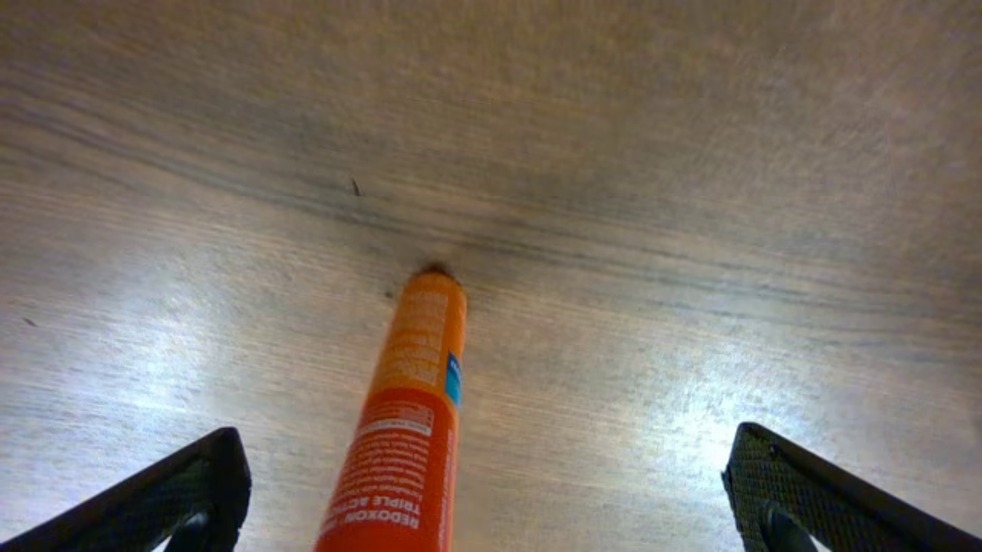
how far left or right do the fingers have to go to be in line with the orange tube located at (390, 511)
About 0.7 in left, I think.
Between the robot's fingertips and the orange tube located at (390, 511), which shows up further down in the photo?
In the photo, the orange tube located at (390, 511) appears further down.
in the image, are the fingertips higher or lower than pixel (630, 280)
In the image, the fingertips appear lower than pixel (630, 280).
